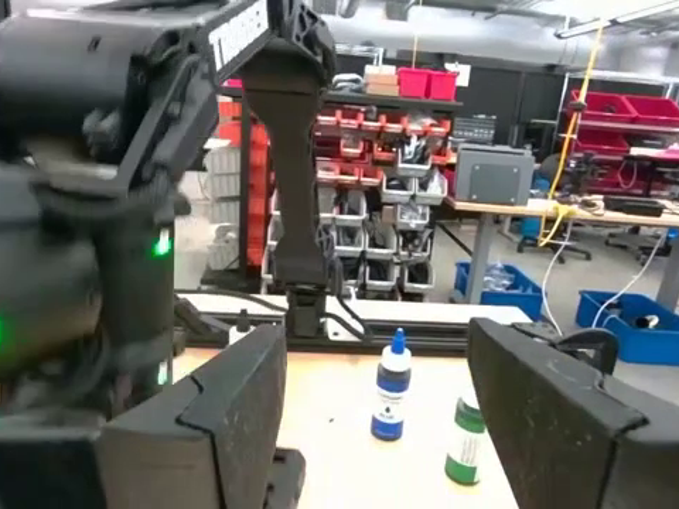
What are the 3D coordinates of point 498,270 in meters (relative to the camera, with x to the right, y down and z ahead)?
(0.994, 0.102, 2.855)

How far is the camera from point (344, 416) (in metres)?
0.488

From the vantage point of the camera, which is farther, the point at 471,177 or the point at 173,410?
the point at 471,177

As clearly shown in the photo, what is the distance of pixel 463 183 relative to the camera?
2.091m

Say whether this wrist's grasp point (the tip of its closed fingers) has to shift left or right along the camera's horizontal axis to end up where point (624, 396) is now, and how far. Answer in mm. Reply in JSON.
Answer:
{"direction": "right", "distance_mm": 32}

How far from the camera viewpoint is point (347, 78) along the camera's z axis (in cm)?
204.7

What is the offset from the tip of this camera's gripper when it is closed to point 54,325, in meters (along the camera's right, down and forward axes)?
(-0.098, 0.003, 0.031)

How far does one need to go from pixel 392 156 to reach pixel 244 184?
32.69 inches

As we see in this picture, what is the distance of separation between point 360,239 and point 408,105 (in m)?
0.645

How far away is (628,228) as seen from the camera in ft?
14.420

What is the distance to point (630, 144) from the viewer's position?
3639 millimetres

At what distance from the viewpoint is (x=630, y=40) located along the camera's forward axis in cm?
414.7

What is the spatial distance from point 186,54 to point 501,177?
6.845ft

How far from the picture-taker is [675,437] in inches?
2.19

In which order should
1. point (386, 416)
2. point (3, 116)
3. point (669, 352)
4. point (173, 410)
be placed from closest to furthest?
point (173, 410) → point (3, 116) → point (386, 416) → point (669, 352)

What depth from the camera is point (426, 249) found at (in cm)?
222.8

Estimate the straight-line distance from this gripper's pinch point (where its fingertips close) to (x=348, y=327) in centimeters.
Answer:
52.2

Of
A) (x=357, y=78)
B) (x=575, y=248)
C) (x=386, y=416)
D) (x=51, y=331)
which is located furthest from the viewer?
(x=575, y=248)

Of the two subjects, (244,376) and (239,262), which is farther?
(239,262)

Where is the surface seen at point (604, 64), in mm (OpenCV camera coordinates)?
(2440, -1752, 4185)

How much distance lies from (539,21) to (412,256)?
2910 mm

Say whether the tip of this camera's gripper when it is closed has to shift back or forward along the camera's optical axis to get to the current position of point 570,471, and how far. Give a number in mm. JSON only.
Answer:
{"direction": "back", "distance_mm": 41}

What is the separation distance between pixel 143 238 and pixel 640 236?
4925 millimetres

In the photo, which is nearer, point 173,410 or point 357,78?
point 173,410

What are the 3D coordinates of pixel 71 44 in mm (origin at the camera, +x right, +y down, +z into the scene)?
(-96, -75, 162)

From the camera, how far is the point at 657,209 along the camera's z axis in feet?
7.481

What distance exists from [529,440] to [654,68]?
5.300m
